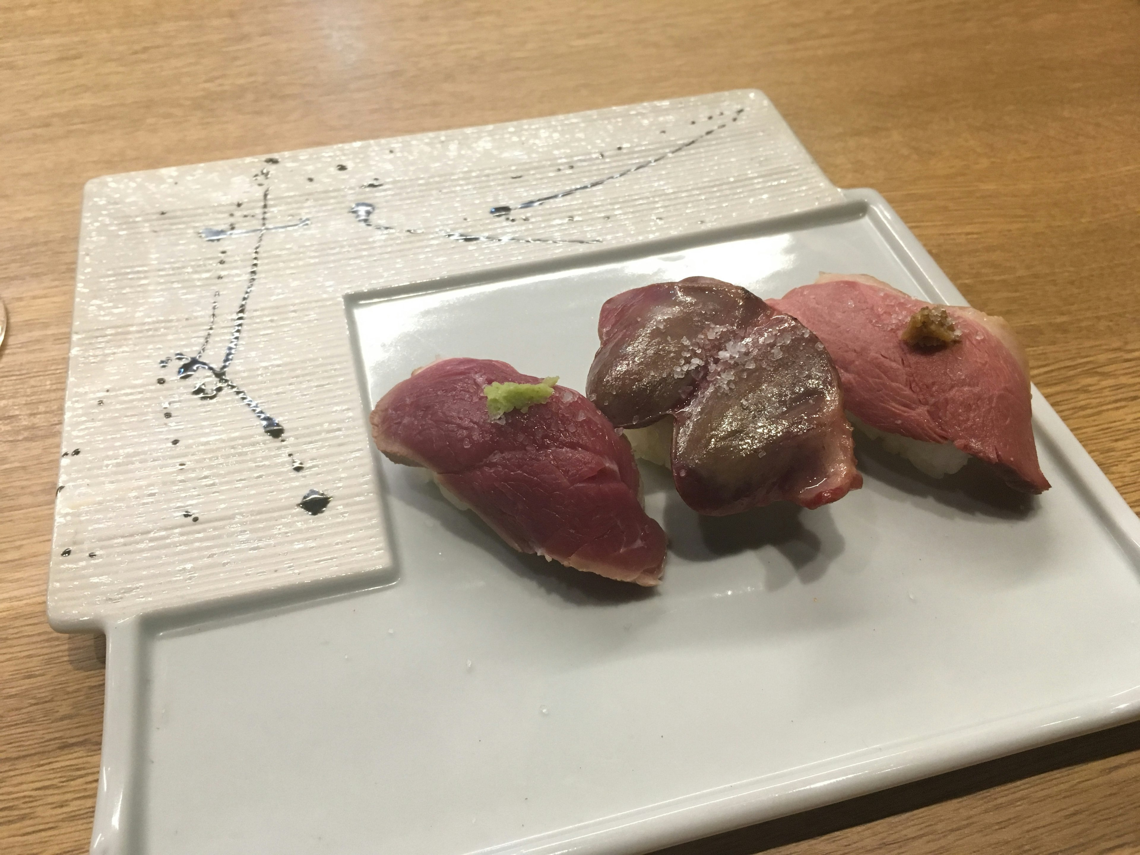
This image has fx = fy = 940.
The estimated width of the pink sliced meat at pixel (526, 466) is 3.6 cm.
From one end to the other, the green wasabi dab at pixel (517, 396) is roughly 1.6 cm.
